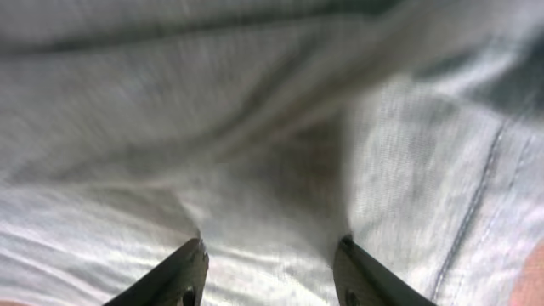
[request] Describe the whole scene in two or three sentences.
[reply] A wrinkled grey fabric item fills most of the view, with a raised fold running across it and a stitched seam on the right side. Two dark gripper fingertips reach in from the bottom edge. Small patches of a reddish-brown surface show at the lower corners.
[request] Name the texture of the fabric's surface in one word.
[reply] Wrinkled
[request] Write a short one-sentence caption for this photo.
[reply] Two dark gripper fingertips hover over crumpled grey fabric.
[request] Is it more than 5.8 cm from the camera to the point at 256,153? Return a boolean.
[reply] true
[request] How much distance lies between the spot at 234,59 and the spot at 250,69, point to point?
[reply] 0.4 cm
